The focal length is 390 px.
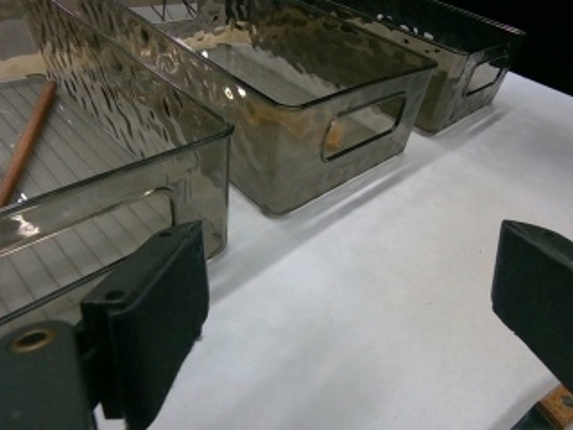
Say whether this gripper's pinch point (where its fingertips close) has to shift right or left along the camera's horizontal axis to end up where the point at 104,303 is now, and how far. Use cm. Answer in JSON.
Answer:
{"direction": "left", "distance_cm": 4.9}

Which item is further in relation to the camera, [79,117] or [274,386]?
[79,117]

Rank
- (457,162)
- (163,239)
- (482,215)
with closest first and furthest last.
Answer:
(163,239)
(482,215)
(457,162)

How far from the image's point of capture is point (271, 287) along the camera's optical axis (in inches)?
8.14

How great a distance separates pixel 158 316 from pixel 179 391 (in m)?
0.107

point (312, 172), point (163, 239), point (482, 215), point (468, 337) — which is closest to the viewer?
point (163, 239)

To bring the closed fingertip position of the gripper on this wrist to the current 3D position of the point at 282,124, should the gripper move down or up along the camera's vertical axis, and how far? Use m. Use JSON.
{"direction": "up", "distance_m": 0.054}

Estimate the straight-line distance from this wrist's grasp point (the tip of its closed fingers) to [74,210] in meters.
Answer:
0.096

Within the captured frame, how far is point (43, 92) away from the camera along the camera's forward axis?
308 mm

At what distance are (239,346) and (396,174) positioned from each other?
0.601 feet

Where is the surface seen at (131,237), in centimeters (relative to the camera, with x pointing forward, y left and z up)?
(21.9, 8.3, -1.2)

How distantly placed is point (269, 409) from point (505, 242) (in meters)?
0.119

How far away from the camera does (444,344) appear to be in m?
0.189

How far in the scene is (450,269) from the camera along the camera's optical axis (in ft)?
0.750

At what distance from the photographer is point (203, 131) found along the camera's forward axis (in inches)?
7.64

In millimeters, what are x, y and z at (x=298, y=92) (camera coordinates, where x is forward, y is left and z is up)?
(382, -12, 120)

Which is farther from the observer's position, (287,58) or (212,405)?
(287,58)

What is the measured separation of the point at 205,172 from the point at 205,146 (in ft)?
0.047

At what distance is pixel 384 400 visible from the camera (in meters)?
0.166

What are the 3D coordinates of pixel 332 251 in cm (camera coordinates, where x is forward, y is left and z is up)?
(23.0, -2.8, -2.2)

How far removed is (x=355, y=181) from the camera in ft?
0.932

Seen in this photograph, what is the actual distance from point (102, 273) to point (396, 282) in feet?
0.484

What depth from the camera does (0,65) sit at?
1.063 feet

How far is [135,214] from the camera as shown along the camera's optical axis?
0.766ft

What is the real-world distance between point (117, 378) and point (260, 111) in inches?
6.34

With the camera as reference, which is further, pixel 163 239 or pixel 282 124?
pixel 282 124

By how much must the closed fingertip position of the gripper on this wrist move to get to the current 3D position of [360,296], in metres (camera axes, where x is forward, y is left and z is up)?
(0.095, -0.021, -0.036)
